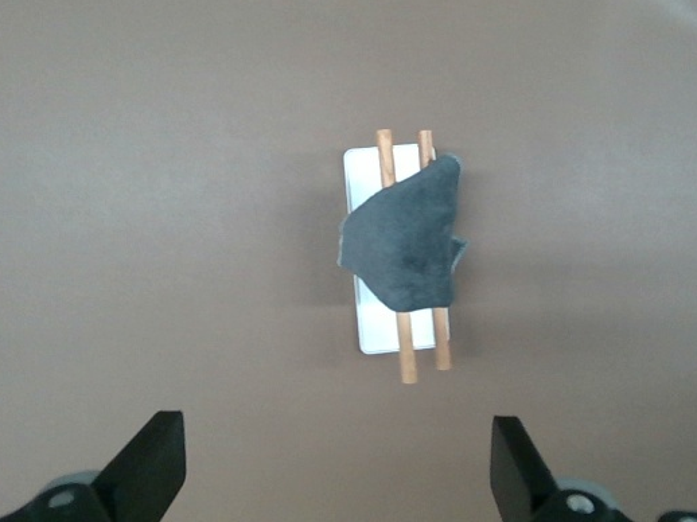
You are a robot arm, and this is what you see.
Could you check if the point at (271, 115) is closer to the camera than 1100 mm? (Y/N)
Y.
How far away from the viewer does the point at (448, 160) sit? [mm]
494
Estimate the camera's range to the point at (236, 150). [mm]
607
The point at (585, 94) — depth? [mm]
612
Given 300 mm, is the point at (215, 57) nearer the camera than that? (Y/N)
N.
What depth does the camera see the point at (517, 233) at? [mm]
621
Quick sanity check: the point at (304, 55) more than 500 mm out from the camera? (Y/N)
Y.
